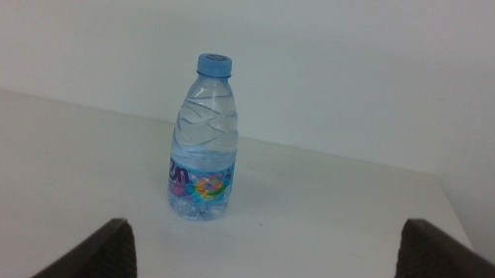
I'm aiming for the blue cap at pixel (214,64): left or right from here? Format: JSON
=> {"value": "left"}
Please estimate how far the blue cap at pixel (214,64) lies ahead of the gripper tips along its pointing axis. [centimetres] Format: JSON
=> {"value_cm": 30.2}
